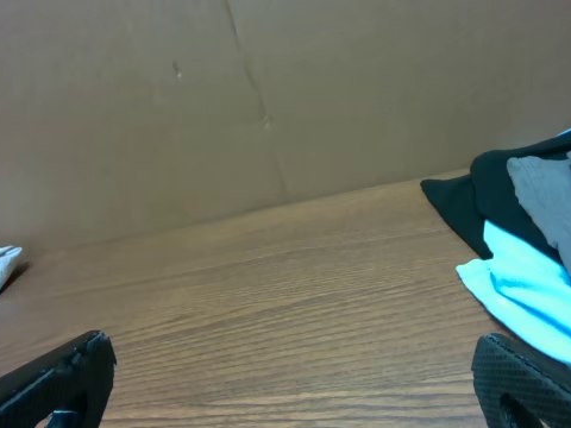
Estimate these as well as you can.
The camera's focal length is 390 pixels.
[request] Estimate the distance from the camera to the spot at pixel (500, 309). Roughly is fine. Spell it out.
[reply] thirty-two centimetres
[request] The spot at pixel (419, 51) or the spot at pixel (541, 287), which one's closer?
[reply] the spot at pixel (541, 287)
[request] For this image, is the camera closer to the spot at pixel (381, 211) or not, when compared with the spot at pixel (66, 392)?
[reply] no
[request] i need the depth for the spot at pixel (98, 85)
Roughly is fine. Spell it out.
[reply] fifty-eight centimetres
